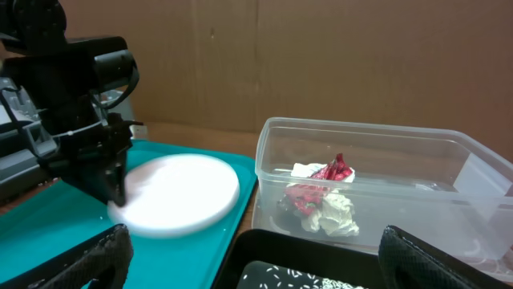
Lateral offset, tool tip to the teal tray located at (61, 217)?
[a] left 26.8 cm
[b] right 26.8 cm
=> a
From the fingertips, how far forward (along the gripper axis) is the teal tray located at (61, 217)?
[a] 20.7 cm
[b] 10.6 cm
=> a
